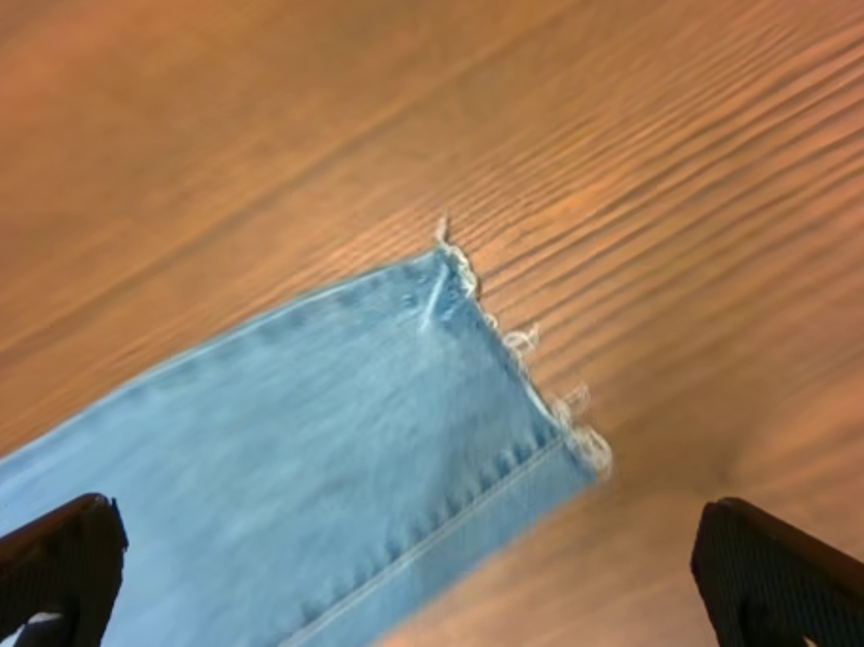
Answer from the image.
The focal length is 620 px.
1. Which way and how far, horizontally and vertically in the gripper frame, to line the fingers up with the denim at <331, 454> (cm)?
left by 3.5 centimeters / down by 10.5 centimeters
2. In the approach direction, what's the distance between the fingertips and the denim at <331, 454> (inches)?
5.9 inches
